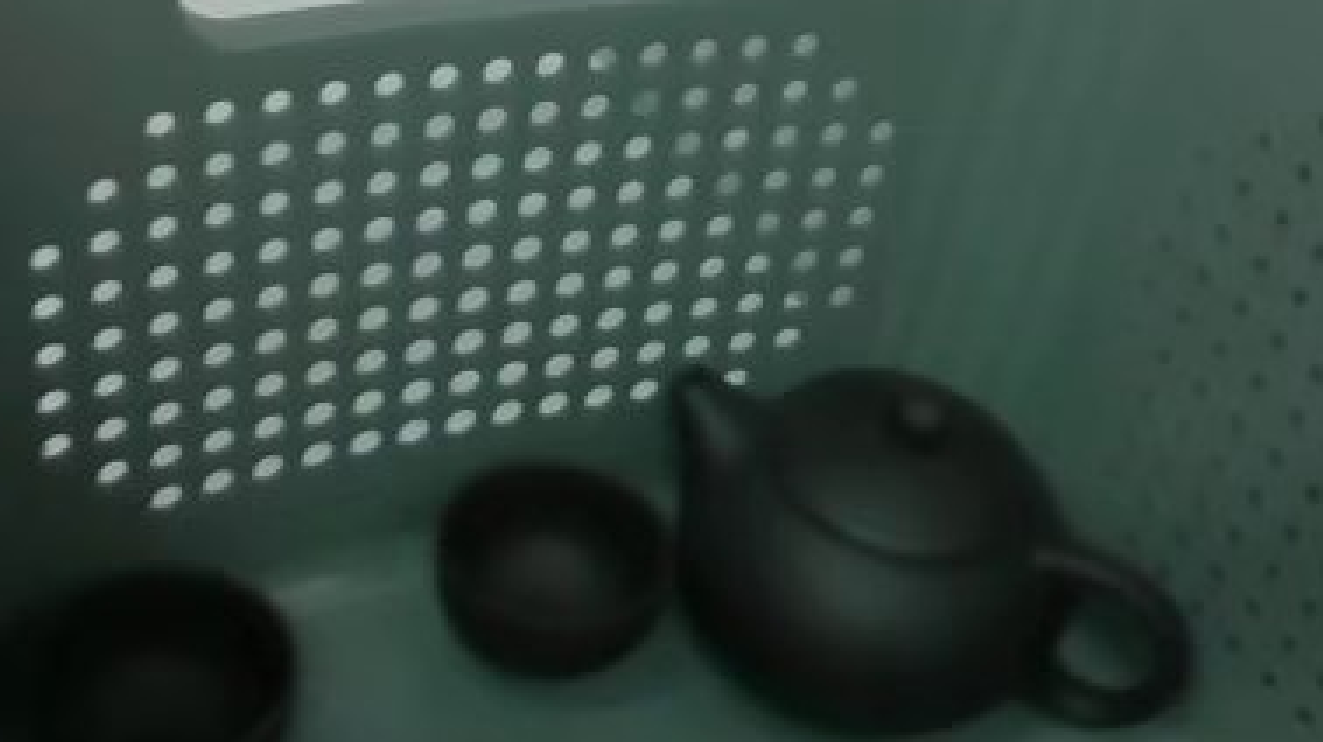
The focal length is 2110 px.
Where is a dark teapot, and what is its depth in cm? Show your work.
Location: (887, 575)
Endpoints: (680, 553), (1100, 553)
Apparent span = 1100 − 680 = 420 px
Real span ≈ 8.5 cm
Distance = focal length × real span / apparent span = 2110 × 8.5 / 420 = 42.7 cm
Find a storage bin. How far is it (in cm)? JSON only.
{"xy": [1181, 92], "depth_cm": 38.8}
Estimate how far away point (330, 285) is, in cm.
38.6
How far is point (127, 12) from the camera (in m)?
0.326
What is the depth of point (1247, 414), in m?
0.397
